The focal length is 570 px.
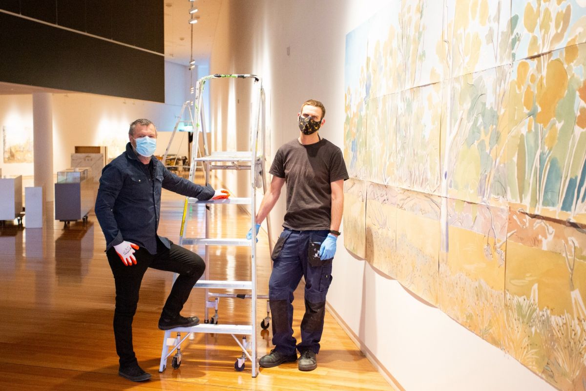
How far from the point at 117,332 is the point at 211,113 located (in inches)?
905

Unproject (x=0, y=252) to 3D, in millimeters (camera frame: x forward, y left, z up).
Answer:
(7828, 4039, -792)

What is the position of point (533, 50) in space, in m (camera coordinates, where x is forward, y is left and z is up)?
(1.96, -0.83, 0.50)

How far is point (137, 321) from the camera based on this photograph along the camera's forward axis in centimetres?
491

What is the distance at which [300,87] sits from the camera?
6.40 metres

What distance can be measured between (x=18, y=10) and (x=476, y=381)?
9466 mm

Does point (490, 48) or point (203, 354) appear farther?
point (203, 354)

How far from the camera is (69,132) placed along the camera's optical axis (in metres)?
23.3

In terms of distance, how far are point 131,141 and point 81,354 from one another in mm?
1648

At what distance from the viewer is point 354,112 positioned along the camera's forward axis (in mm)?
4223

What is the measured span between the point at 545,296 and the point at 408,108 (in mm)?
1525

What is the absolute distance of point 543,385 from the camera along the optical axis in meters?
1.94

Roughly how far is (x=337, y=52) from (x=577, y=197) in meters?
3.33

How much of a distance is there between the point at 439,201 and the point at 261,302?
3.13 meters

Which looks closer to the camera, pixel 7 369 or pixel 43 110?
pixel 7 369

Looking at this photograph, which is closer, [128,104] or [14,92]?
[14,92]

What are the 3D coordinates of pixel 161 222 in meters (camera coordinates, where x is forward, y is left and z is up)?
(11.19, 2.59, -0.53)

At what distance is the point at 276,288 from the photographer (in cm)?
383

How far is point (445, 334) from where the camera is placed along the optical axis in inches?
108

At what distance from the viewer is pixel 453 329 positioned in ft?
8.70

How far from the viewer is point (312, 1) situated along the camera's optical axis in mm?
5723

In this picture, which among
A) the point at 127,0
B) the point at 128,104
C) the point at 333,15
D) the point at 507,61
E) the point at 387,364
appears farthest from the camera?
the point at 128,104

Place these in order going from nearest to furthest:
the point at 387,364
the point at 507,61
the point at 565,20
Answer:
1. the point at 565,20
2. the point at 507,61
3. the point at 387,364
